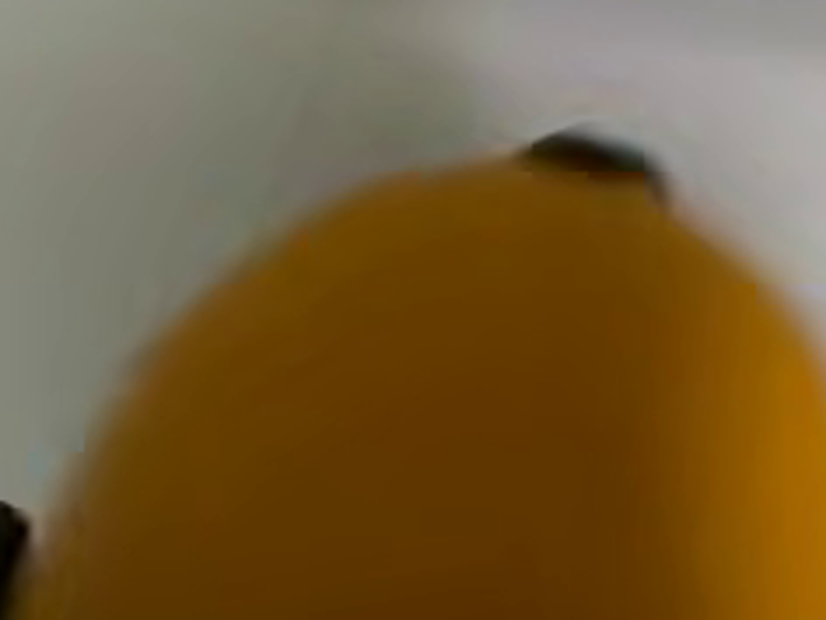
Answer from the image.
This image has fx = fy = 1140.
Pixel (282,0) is 0 millimetres above the shelf.
